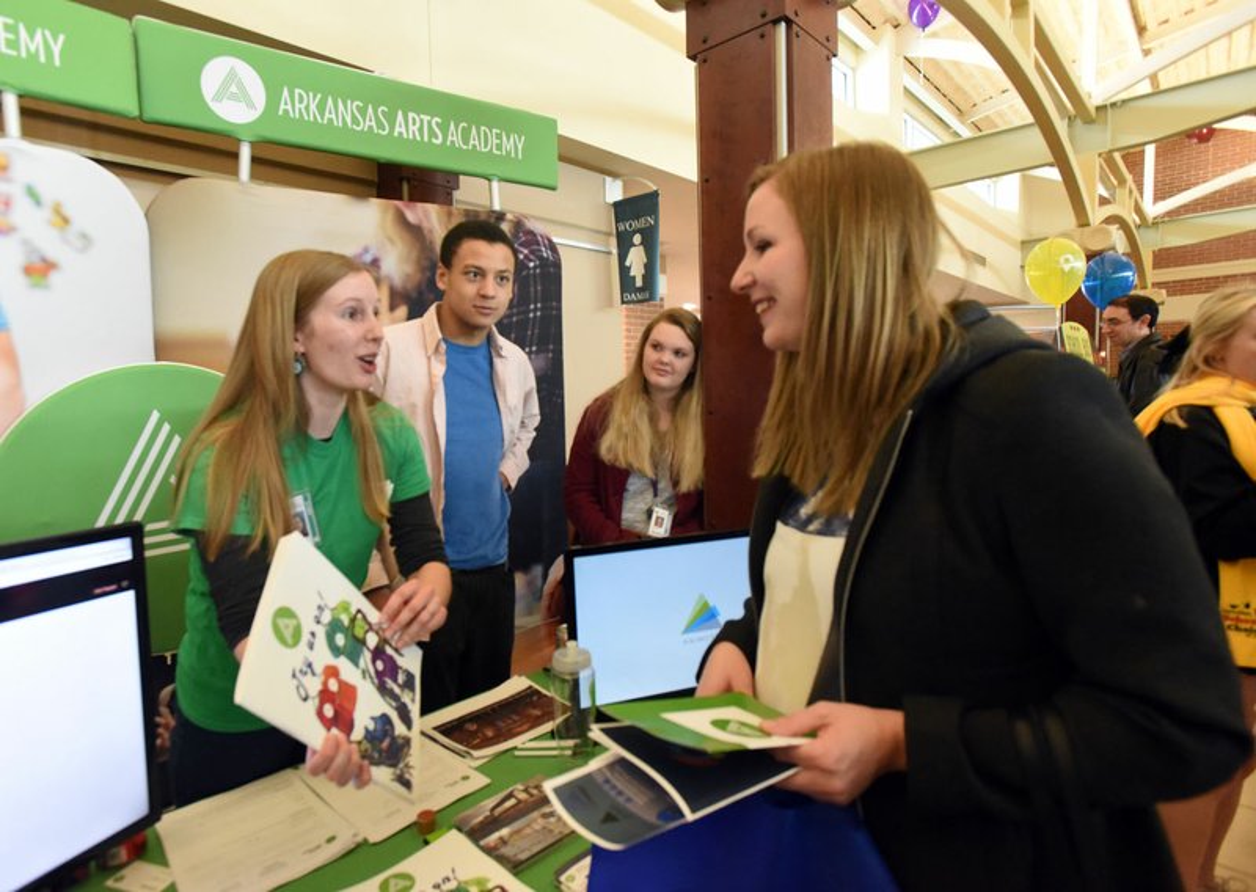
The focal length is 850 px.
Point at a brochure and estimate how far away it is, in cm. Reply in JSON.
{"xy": [330, 665], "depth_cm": 91.4}
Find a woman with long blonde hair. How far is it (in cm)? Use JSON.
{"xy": [284, 487], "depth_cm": 116.6}
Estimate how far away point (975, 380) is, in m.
0.70
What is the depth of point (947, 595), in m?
0.69
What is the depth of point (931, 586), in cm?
69.4
